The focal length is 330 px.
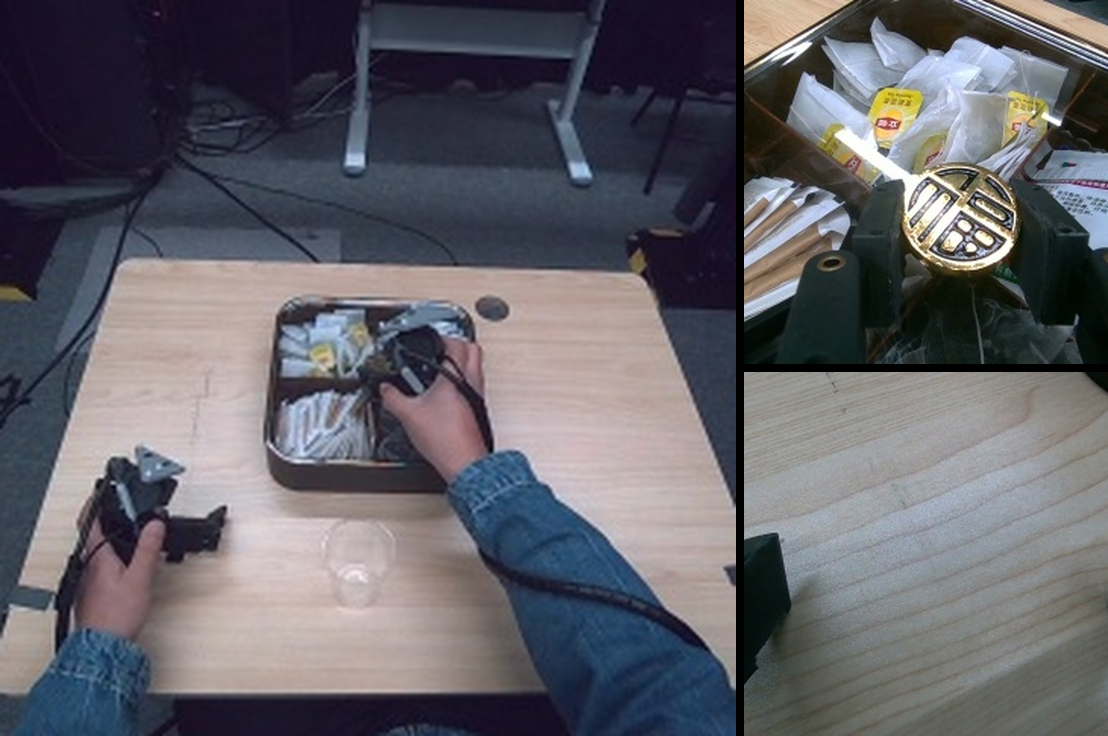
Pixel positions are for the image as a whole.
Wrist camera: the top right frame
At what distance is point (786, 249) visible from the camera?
4.97 inches

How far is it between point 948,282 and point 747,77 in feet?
0.429

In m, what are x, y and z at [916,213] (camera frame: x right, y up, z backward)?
(-0.003, -0.008, -0.085)

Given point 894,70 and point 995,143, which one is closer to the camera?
point 995,143

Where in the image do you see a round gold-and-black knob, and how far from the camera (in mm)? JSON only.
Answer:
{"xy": [959, 219], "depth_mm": 83}

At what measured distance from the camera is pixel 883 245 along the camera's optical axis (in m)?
0.069

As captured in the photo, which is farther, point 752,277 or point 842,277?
point 752,277

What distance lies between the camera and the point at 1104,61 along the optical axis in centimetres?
16.2

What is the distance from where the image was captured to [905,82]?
0.172 meters

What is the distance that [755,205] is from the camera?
0.469ft

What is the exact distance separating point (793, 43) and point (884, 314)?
14.8 centimetres

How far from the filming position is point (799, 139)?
0.474 ft

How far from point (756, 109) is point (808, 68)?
3.5 centimetres

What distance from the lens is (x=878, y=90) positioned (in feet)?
0.558

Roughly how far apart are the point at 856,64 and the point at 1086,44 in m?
0.119

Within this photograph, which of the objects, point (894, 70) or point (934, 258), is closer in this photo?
point (934, 258)

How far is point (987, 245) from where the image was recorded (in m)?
0.079

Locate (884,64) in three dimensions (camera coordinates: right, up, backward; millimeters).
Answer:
(-23, 64, -181)
